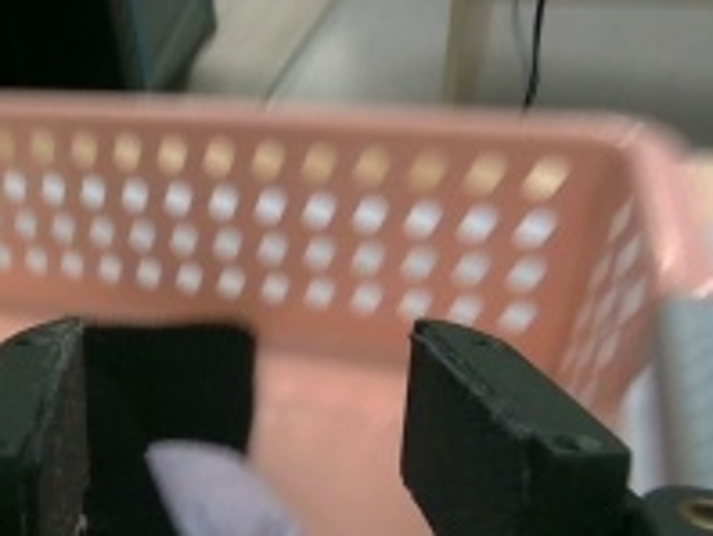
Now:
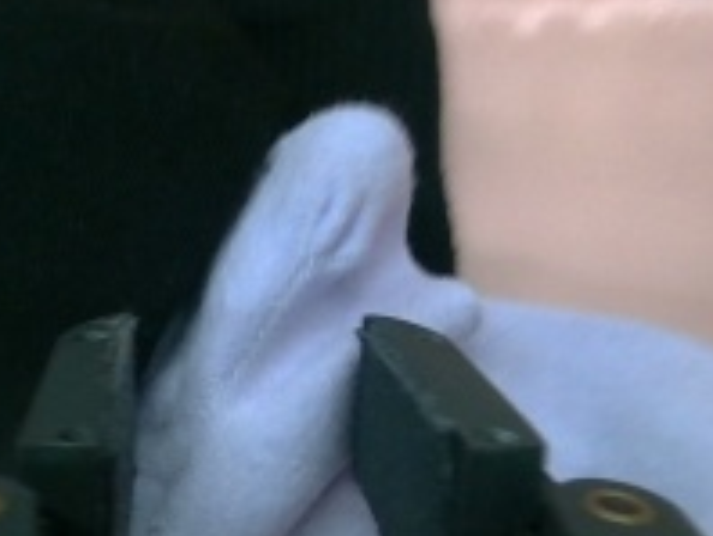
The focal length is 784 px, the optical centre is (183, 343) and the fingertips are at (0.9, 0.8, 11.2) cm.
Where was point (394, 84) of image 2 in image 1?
[222, 420]
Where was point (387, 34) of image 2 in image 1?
[222, 391]
